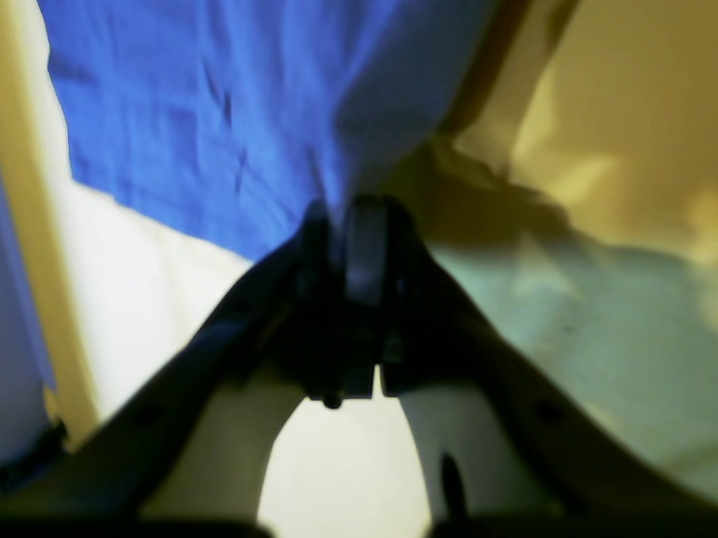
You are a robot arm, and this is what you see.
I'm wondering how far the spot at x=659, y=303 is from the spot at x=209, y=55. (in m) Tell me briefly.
Estimated: 0.169 meters.
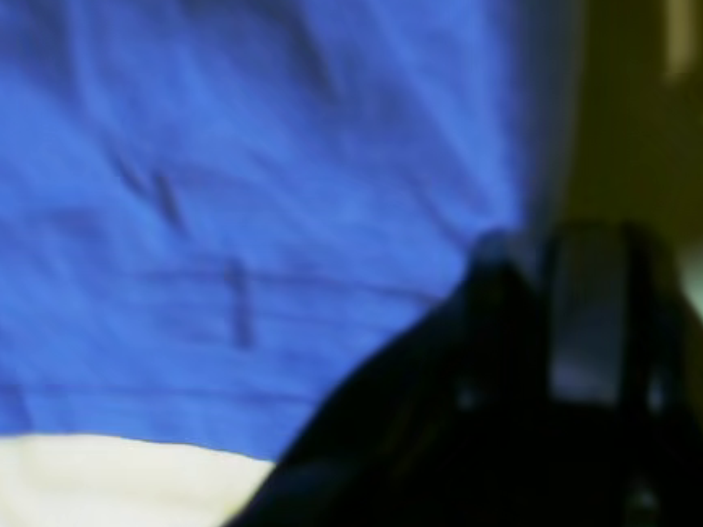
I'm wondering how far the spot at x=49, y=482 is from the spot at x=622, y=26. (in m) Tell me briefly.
Estimated: 0.233 meters.
